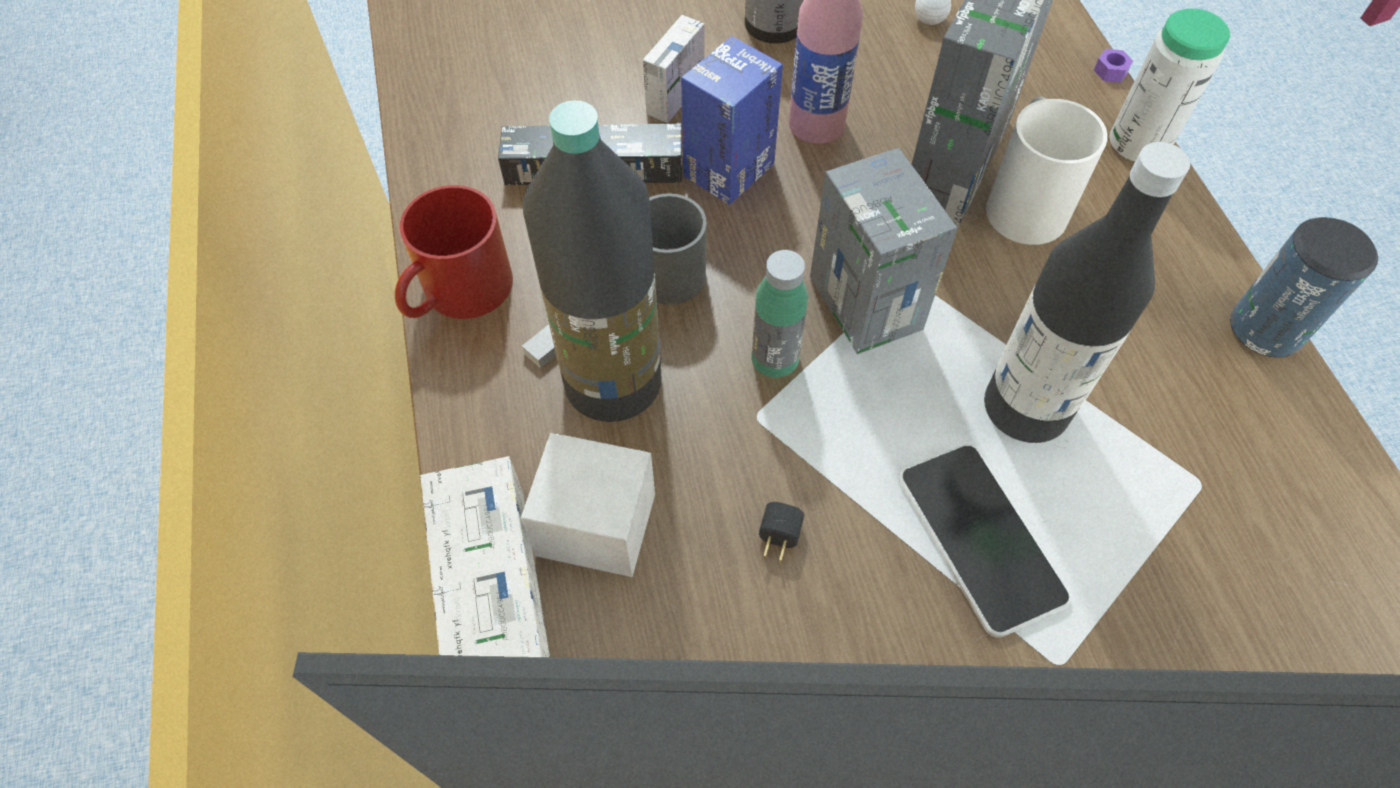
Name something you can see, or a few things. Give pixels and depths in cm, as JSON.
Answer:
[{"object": "mug", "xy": [453, 233], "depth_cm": 93.5}]

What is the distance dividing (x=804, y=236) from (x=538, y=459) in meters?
0.34

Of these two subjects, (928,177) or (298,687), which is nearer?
(298,687)

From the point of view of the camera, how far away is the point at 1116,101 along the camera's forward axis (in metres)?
1.06

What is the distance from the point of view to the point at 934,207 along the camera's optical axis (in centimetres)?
79.7

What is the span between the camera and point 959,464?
82.9 centimetres

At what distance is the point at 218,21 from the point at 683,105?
0.43 metres

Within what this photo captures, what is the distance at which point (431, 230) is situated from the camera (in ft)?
3.00

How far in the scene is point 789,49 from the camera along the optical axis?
43.56 inches

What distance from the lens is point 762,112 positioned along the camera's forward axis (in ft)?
3.05

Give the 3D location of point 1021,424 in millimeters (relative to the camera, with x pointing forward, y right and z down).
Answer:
(829, 270, 26)

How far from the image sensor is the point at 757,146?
3.158ft

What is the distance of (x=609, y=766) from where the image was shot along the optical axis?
43.7 centimetres

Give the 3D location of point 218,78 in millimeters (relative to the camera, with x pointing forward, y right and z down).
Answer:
(864, -422, -276)

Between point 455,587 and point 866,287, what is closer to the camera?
point 455,587

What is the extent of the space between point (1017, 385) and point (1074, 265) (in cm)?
13.9

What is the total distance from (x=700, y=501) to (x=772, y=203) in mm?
335

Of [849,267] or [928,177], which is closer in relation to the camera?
[849,267]
